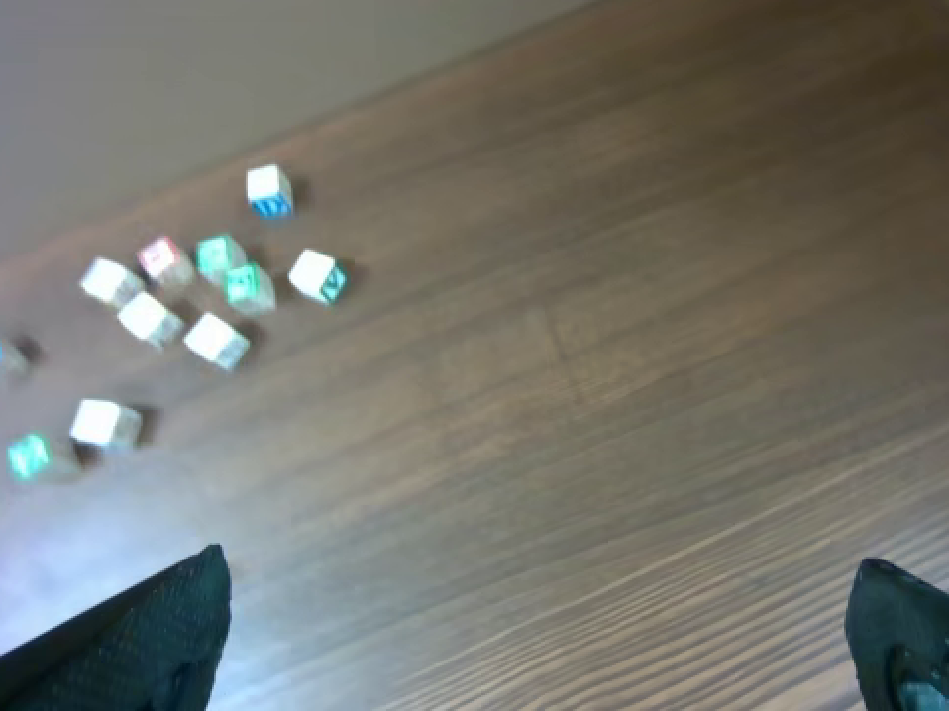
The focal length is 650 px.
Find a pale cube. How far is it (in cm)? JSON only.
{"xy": [111, 284], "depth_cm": 55.0}
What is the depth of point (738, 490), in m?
0.46
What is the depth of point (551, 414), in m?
0.50
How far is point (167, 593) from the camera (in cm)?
8.0
